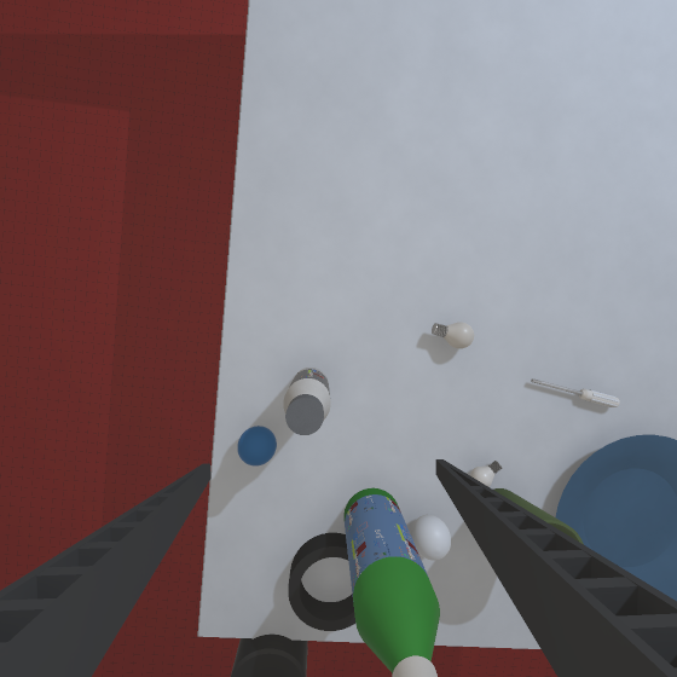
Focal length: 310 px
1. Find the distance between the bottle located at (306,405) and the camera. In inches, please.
Roughly 9.6 in from the viewpoint.
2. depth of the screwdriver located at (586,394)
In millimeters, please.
377 mm.
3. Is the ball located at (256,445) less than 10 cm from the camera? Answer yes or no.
No
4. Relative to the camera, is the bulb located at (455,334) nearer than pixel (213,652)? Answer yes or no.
Yes
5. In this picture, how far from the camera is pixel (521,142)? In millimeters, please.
Close to 372 mm.
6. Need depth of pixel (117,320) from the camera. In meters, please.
It's 0.943 m away.
